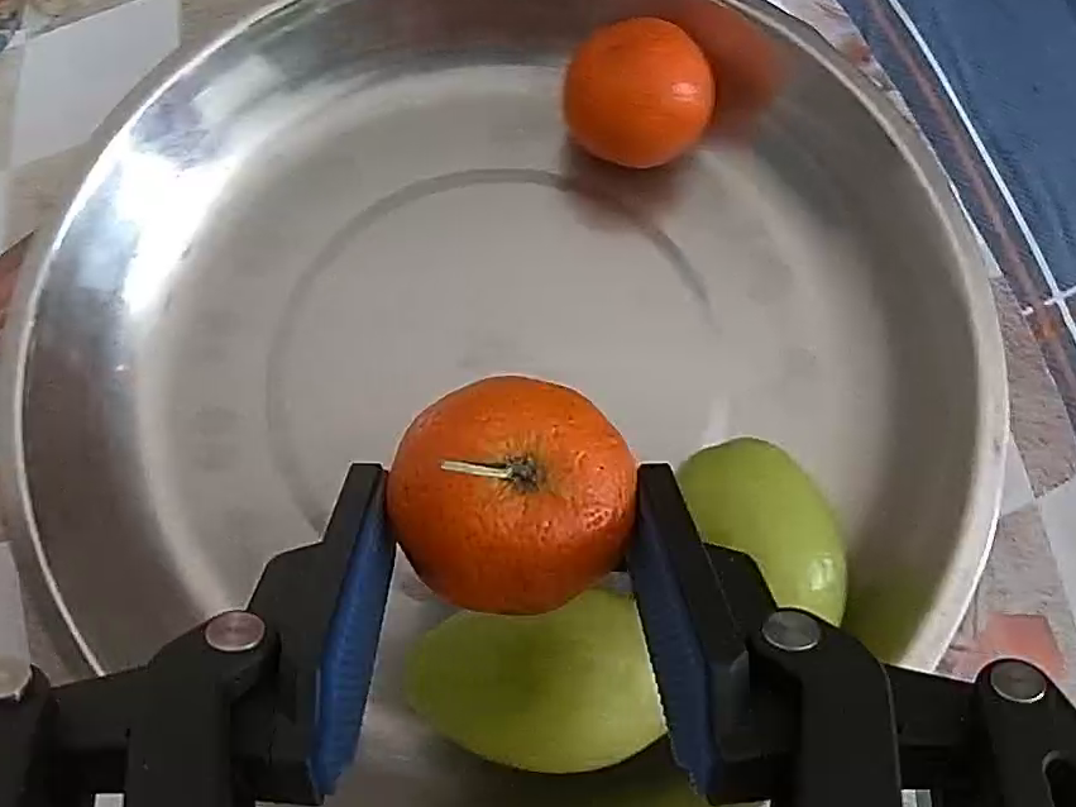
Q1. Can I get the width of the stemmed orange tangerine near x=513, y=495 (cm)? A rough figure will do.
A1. 4 cm

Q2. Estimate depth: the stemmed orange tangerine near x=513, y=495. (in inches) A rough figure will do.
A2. 4 in

